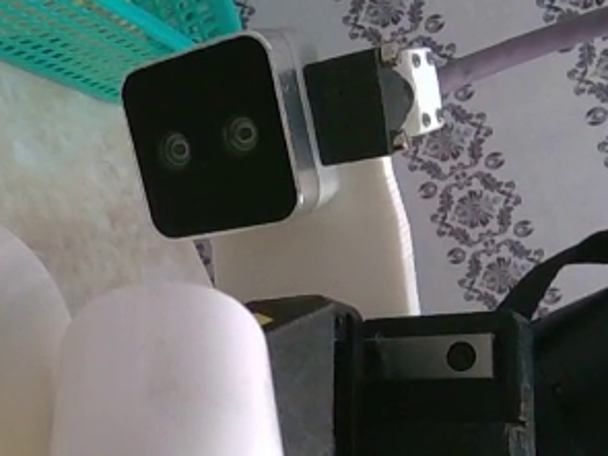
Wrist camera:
Can you tell how far the point at (365, 450) is from the camera? Answer in cm. Tell me briefly.
16.5 centimeters, roughly.

Depth-wise, which is further back, the point at (308, 376) or the point at (345, 428)? Answer in a sentence.
The point at (345, 428) is further.

Tell me the distance between the point at (345, 428) and the point at (365, 450). Answer in cm. Tell me briefly.
Roughly 0.7 centimeters.

Is the point at (470, 382) or is the point at (374, 205) the farther one from the camera? Answer in a sentence.
The point at (374, 205) is farther.

For this image, determine the depth of the point at (339, 448). Answer in cm. Tell me briefly.
15.9 centimeters or so.

What depth does the camera see the point at (427, 219) at? Answer in cm. Tell me briefly.
Close to 71.0 centimeters.

